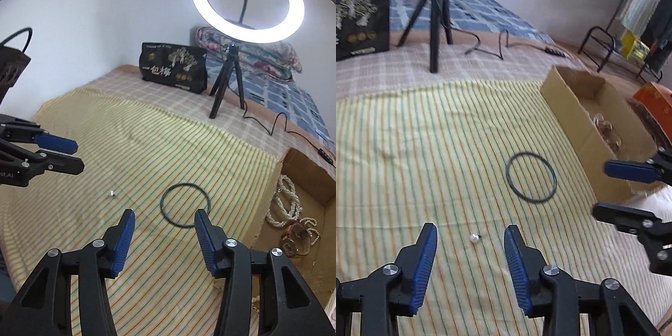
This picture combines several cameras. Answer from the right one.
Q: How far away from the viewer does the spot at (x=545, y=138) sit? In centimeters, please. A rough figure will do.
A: 31 centimeters from the camera.
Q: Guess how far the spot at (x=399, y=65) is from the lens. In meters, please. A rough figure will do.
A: 0.31 meters.
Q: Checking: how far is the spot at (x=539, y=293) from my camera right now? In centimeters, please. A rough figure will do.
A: Somewhere near 7 centimeters.
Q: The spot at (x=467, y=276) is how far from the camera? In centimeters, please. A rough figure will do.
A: Estimated at 17 centimeters.
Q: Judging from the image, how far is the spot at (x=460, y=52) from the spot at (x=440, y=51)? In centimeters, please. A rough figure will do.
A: Looks like 4 centimeters.
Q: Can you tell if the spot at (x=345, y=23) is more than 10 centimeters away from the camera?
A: Yes.
